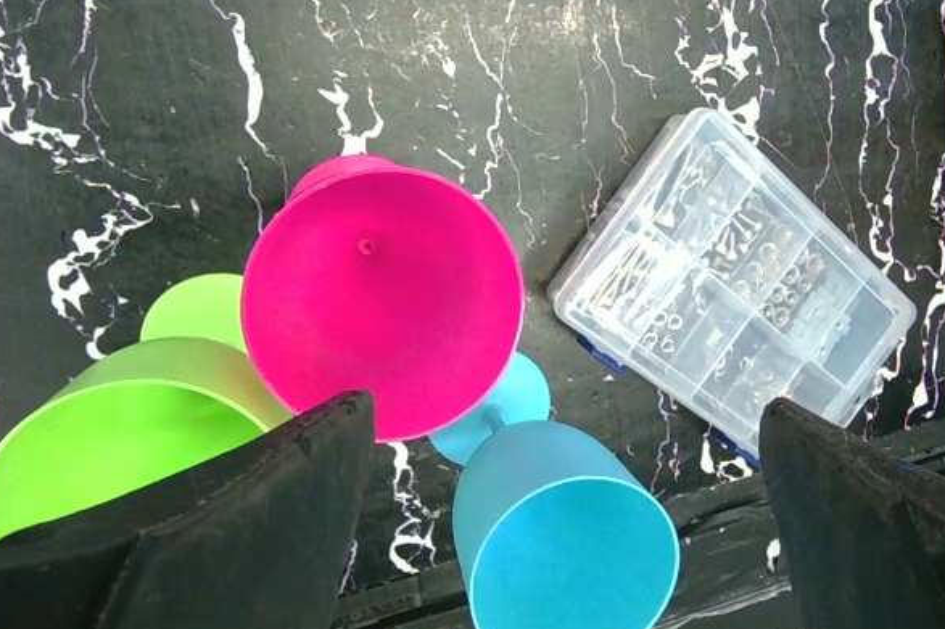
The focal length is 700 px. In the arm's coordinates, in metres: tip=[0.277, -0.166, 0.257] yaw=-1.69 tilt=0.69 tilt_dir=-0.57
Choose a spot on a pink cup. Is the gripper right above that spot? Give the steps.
Pink cup: at (380, 285)
Where the gripper would land: (469, 304)
Gap right in the image ≈ -0.025 m
Gap up in the image ≈ -0.004 m
Image right, in the arm's axes = (cos(yaw), sin(yaw)) = (cos(-1.69), sin(-1.69)) = (-0.119, -0.993)
Image up, in the arm's axes = (-sin(yaw), cos(yaw)) = (0.993, -0.119)
Move = gap right · image right + gap up · image up = -0.025 · (-0.119, -0.993) + (-0.004) · (0.993, -0.119) = (-0.001, 0.025) m
Goal = tip + move = (0.277, -0.166) + (-0.001, 0.025) = (0.276, -0.141) m
Distance to move = √((-0.001)² + 0.025²) = 0.025 m
Lined up (within 0.02 m)? 0.025 ≥ 0.02, so no
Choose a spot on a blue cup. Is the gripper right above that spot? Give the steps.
Blue cup: at (565, 536)
Where the gripper would land: (469, 304)
Gap right in the image ≈ 0.045 m
Gap up in the image ≈ -0.117 m
Image right, in the arm's axes = (cos(yaw), sin(yaw)) = (cos(-1.69), sin(-1.69)) = (-0.119, -0.993)
Image up, in the arm's axes = (-sin(yaw), cos(yaw)) = (0.993, -0.119)
Move = gap right · image right + gap up · image up = 0.045 · (-0.119, -0.993) + (-0.117) · (0.993, -0.119) = (-0.122, -0.031) m
Goal = tip + move = (0.277, -0.166) + (-0.122, -0.031) = (0.155, -0.197) m
Distance to move = √((-0.122)² + (-0.031)²) = 0.126 m
Lined up (within 0.02 m)? 0.126 ≥ 0.02, so no
